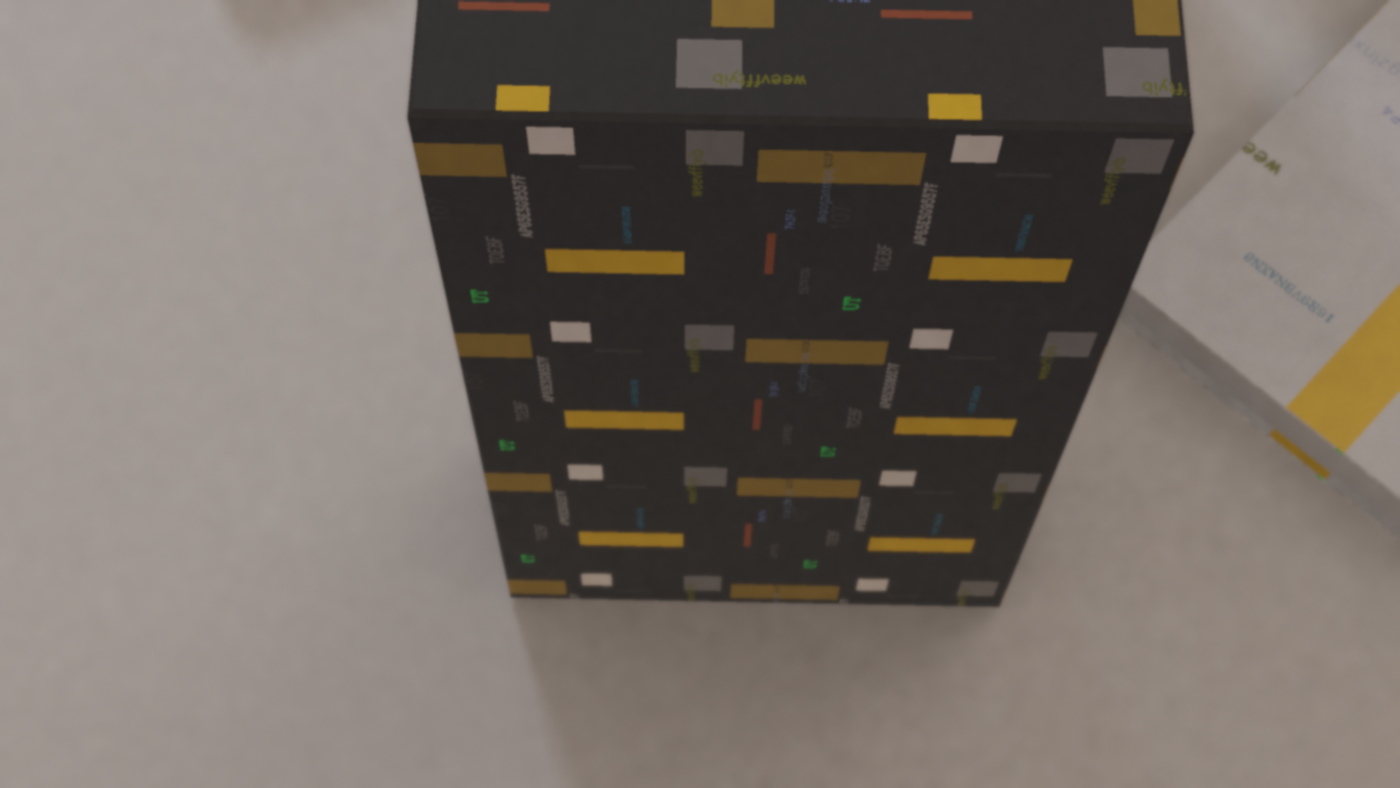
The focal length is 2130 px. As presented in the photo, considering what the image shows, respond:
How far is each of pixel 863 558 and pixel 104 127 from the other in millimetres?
192

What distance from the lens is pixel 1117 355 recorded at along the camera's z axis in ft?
1.42

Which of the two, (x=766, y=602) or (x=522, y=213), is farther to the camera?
(x=766, y=602)

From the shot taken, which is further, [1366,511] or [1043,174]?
[1366,511]

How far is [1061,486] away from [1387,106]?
108 mm

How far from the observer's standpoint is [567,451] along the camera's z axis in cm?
34.5

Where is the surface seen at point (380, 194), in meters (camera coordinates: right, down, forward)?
(-0.067, -0.042, 0.448)

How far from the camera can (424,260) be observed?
1.449ft

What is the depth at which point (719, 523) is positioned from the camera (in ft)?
1.22

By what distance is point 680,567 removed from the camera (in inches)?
15.46

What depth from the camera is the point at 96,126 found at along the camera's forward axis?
0.46 meters

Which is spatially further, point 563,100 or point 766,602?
point 766,602

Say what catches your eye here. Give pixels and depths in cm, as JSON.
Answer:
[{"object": "box", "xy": [786, 277], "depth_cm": 28.9}]

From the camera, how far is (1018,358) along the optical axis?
0.31 m

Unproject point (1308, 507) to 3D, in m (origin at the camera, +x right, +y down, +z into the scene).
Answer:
(0.120, 0.022, 0.420)

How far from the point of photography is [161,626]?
1.337 ft

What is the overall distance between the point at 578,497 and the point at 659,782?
0.214 ft
